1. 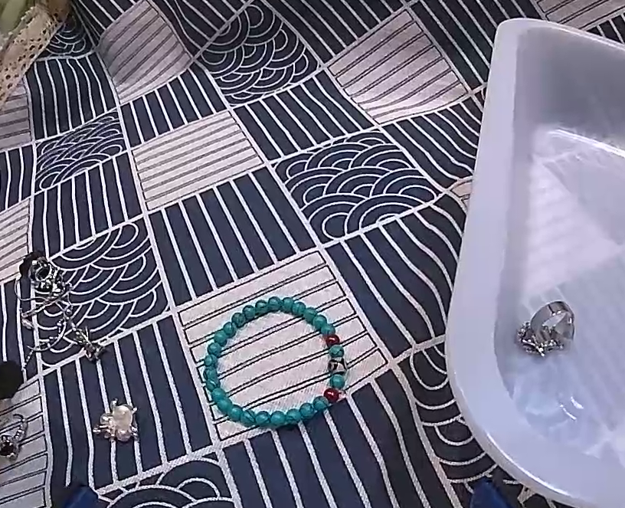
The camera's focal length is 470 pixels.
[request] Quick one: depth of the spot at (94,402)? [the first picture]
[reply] 0.184m
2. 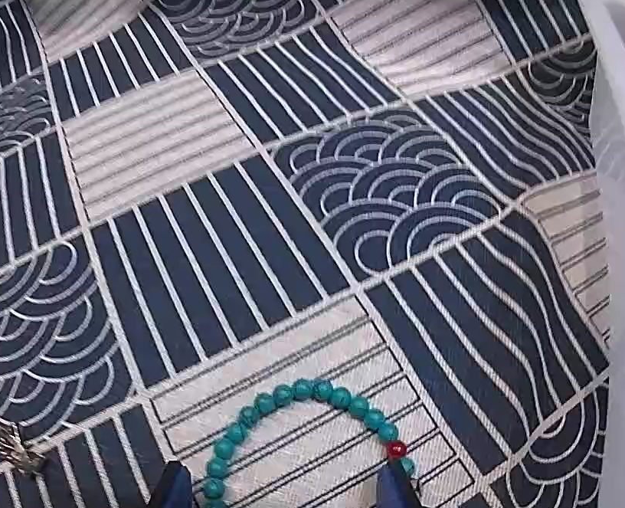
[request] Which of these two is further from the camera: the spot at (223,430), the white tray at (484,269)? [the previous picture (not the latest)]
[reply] the spot at (223,430)
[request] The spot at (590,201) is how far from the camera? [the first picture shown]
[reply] 0.241m
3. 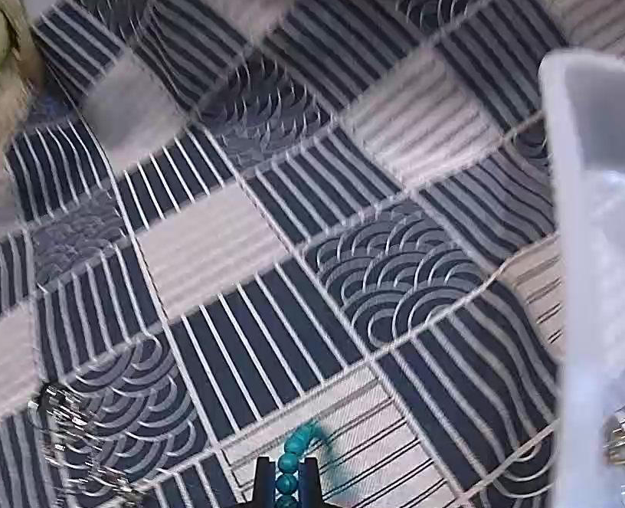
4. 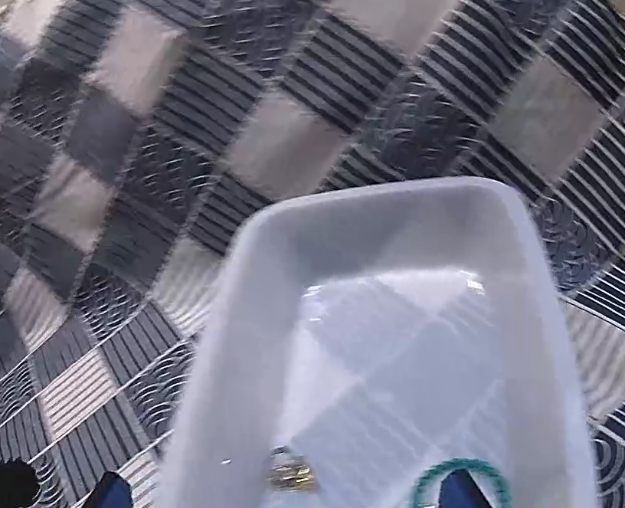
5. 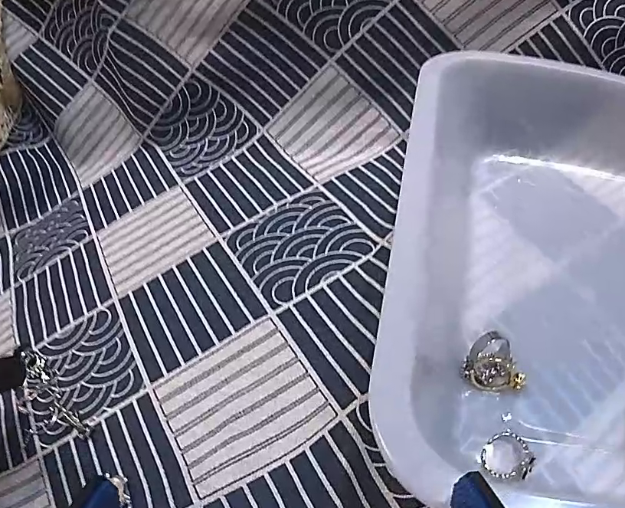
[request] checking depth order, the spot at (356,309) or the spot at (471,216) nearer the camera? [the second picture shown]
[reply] the spot at (356,309)
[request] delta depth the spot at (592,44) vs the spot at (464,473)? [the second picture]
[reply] 0.085m
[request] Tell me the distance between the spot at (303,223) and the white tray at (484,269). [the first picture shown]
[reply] 0.122m
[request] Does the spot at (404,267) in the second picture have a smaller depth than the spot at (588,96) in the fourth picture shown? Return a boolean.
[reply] true
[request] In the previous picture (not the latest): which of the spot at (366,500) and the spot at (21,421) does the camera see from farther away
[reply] the spot at (21,421)
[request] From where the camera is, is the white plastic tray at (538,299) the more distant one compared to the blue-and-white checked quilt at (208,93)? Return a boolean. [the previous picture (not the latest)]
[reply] false
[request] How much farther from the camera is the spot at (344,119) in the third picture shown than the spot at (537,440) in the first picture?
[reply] 0.196m
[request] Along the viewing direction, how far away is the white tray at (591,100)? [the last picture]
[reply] 0.268m
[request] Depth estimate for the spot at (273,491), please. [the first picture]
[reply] 0.155m
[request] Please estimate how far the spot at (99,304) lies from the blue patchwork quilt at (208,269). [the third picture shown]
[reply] 0.066m
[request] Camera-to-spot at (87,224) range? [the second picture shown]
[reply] 0.167m
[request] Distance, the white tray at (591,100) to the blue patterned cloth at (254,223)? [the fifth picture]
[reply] 0.243m
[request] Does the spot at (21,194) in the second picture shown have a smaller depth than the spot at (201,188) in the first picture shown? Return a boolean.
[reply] true
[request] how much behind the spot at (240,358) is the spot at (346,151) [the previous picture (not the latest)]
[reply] 0.059m
